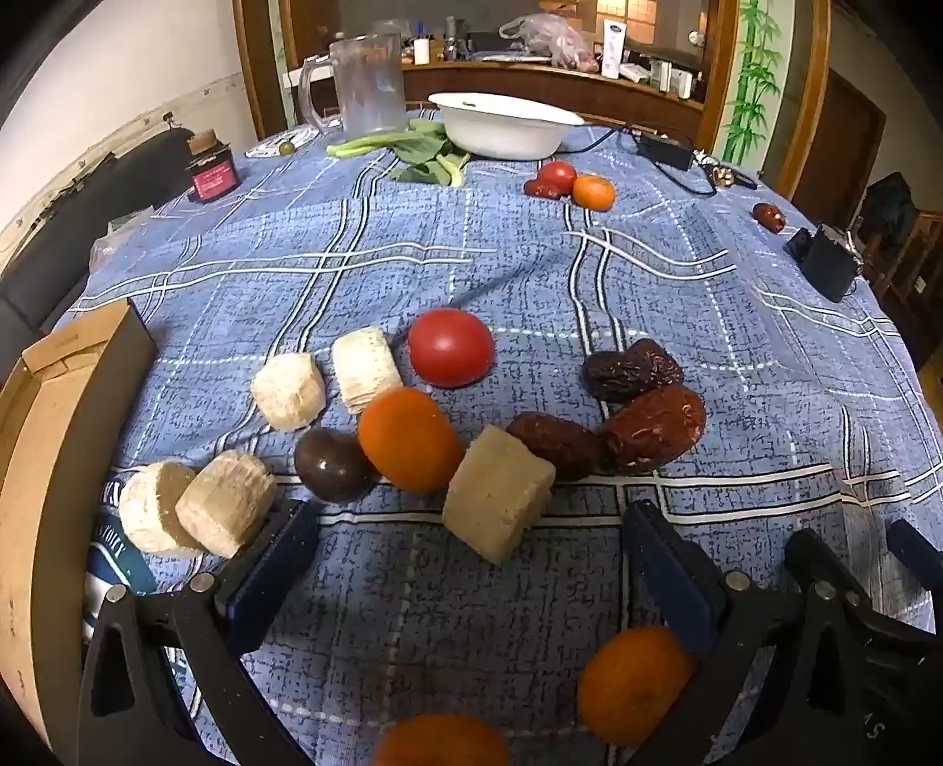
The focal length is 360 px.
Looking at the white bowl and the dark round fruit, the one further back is the white bowl.
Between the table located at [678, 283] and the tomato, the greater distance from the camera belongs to the table.
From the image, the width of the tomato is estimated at 3.2 centimeters.
